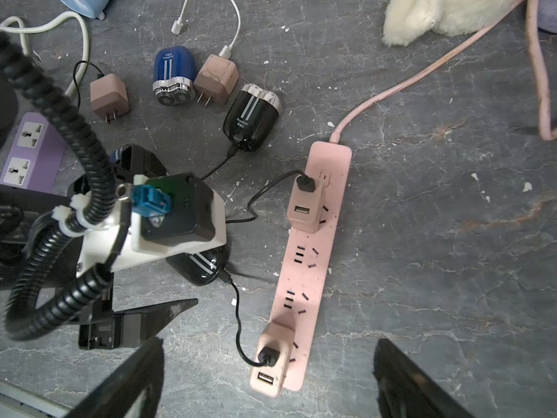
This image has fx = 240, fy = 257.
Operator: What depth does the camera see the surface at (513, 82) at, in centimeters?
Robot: 27.9 centimeters
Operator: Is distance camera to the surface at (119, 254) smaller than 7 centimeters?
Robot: no
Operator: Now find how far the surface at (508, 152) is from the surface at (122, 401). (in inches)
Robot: 14.5 inches
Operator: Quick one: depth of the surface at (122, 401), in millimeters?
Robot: 62 millimeters
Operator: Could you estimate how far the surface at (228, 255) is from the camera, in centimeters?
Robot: 28.3 centimeters
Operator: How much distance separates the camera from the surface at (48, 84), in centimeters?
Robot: 7.3 centimeters
